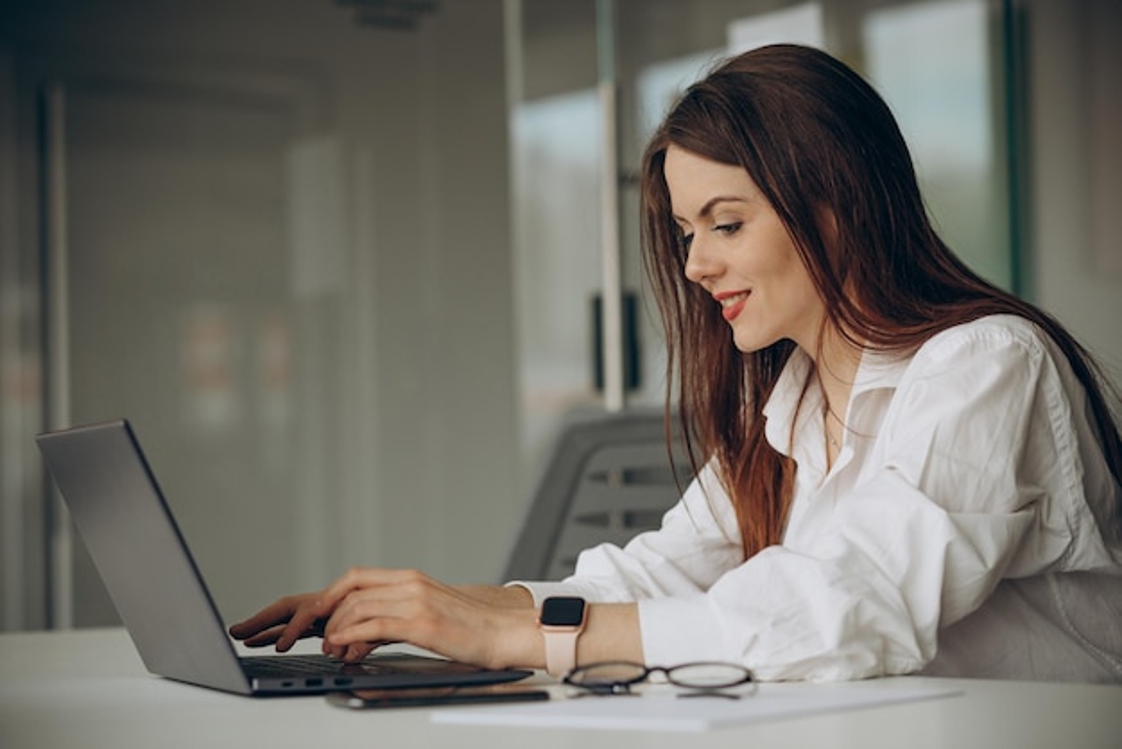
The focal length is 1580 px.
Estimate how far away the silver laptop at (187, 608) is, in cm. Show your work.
Endpoints: (40, 434), (445, 686)
Physical span ≈ 35.7 cm
Span in pixels = sqrt((445 - 40)^2 + (686 - 434)^2) = 477 px
Distance from the camera = focal length * physical span / span in pixels = 1580 * 35.7 / 477 = 118.3 cm
